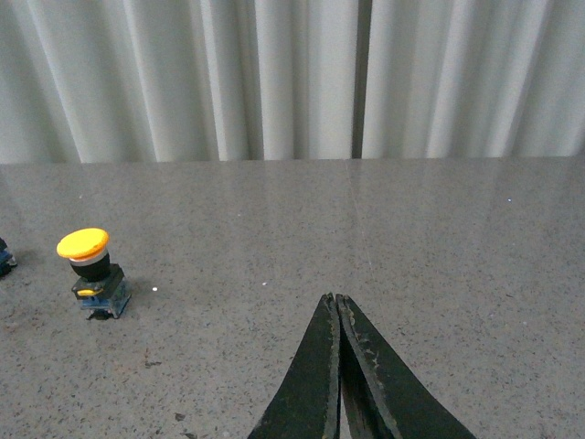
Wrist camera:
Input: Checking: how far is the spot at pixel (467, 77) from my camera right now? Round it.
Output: 60 cm
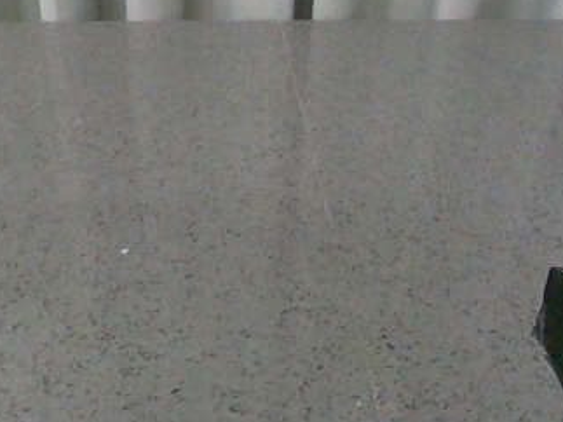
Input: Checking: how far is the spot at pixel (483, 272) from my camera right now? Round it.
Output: 37 cm
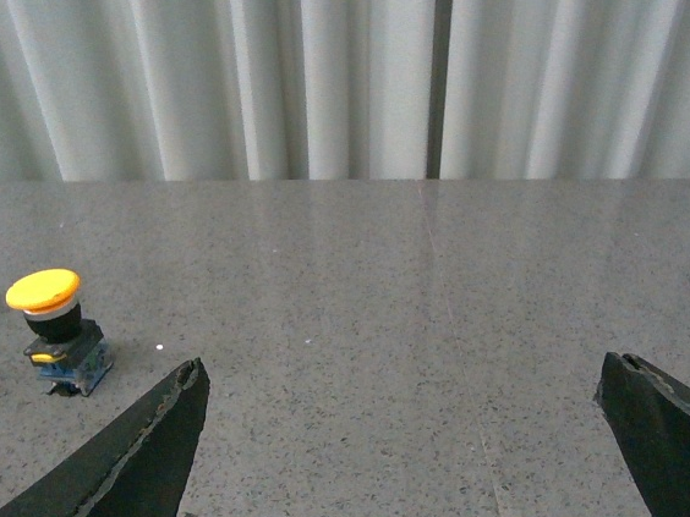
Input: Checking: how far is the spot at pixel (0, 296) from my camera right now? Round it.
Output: 42 cm
